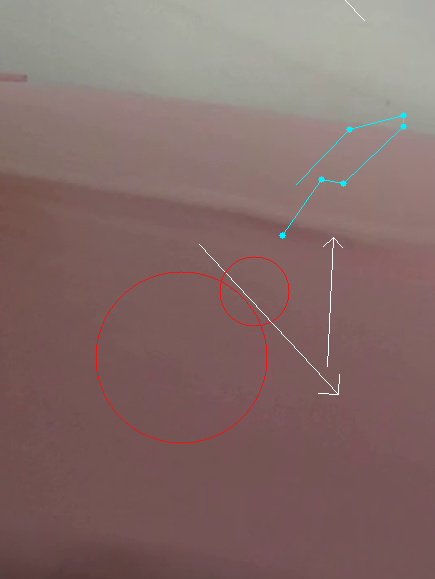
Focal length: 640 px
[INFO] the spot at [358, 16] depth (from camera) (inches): 13.0
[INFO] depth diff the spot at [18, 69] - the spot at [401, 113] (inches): -1.7
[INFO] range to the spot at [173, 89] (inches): 11.1
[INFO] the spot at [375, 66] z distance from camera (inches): 12.6
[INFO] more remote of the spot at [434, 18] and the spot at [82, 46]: spot at [434, 18]
